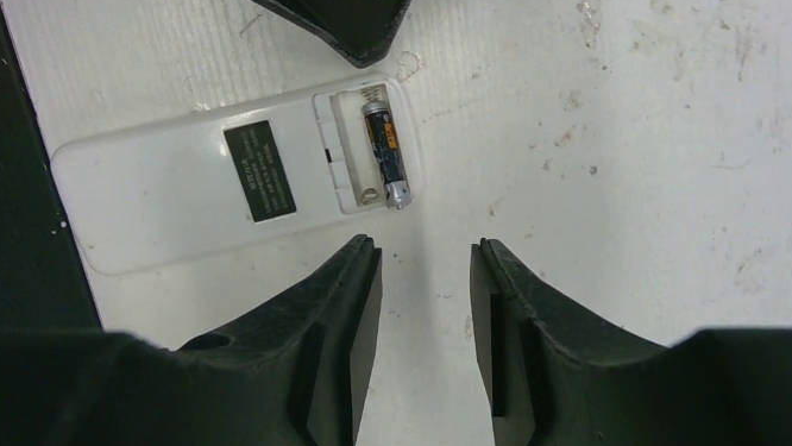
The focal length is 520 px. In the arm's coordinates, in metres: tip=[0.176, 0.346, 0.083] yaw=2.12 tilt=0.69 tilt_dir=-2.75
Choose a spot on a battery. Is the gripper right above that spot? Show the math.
Battery: pixel (381, 127)
Going straight down, the gripper lands at: (407, 200)
Error right in the image: about -0.011 m
Error up in the image: about 0.029 m
Image right, in the arm's axes = (cos(yaw), sin(yaw)) = (cos(2.12), sin(2.12)) = (-0.522, 0.853)
Image up, in the arm's axes = (-sin(yaw), cos(yaw)) = (-0.853, -0.522)
Move = error right * image right + error up * image up = -0.011 * (-0.522, 0.853) + 0.029 * (-0.853, -0.522) = (-0.019, -0.025) m
Target = tip + move = (0.176, 0.346) + (-0.019, -0.025) = (0.157, 0.321) m
Distance to move = sqrt((-0.019)^2 + (-0.025)^2) = 0.031 m
Lined up (within 0.02 m)? 0.031 >= 0.02, so no
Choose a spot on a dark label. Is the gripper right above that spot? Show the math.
Dark label: pixel (251, 139)
Going straight down, the gripper lands at: (407, 200)
Error right in the image: about -0.058 m
Error up in the image: about 0.025 m
Image right, in the arm's axes = (cos(yaw), sin(yaw)) = (cos(2.12), sin(2.12)) = (-0.522, 0.853)
Image up, in the arm's axes = (-sin(yaw), cos(yaw)) = (-0.853, -0.522)
Move = error right * image right + error up * image up = -0.058 * (-0.522, 0.853) + 0.025 * (-0.853, -0.522) = (0.009, -0.063) m
Target = tip + move = (0.176, 0.346) + (0.009, -0.063) = (0.185, 0.283) m
Distance to move = sqrt(0.009^2 + (-0.063)^2) = 0.064 m
Lined up (within 0.02 m)? 0.064 >= 0.02, so no
